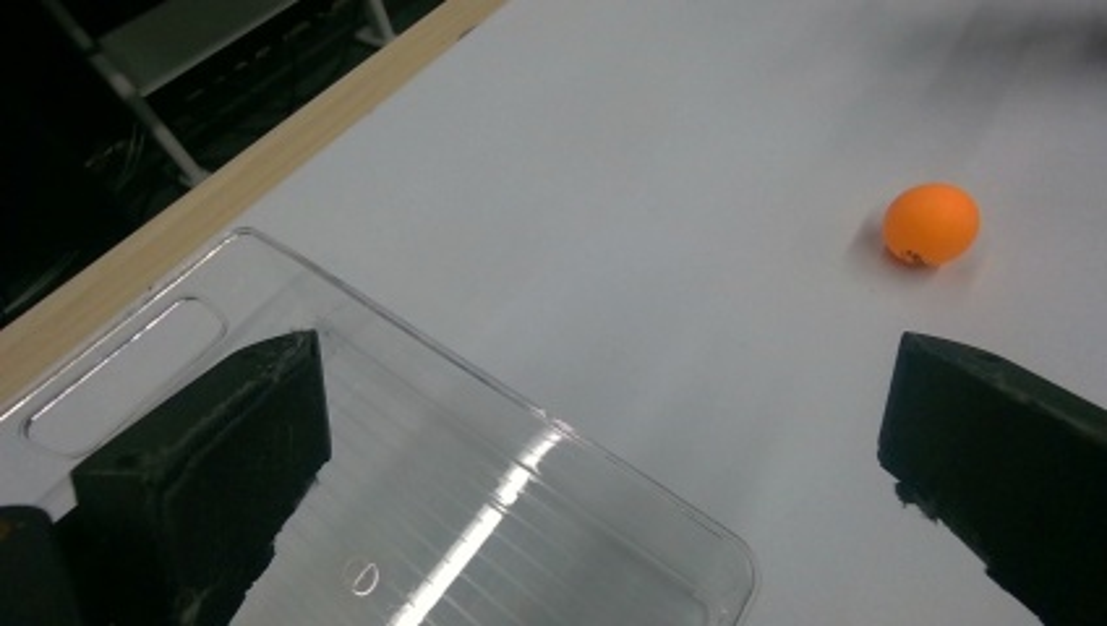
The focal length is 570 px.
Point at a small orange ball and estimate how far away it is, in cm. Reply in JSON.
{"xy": [933, 217], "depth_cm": 26.5}
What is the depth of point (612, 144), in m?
0.382
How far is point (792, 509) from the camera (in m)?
0.233
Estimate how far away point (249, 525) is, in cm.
6.5
